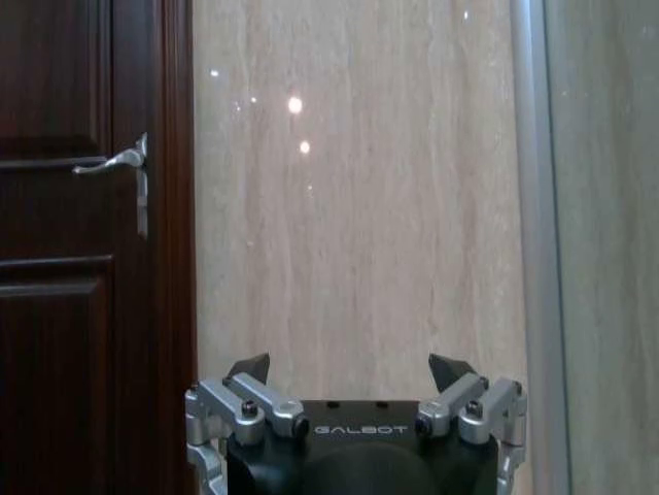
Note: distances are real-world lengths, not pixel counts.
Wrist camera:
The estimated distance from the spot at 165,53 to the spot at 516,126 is 55.0 centimeters.
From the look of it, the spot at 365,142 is 51.8 centimeters from the camera.
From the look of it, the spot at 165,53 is 49.9 centimeters from the camera.
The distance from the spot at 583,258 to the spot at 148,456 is 76.1 centimeters.
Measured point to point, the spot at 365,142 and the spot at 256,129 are 16.9 centimeters apart.
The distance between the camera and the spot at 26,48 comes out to 60.7 centimeters.
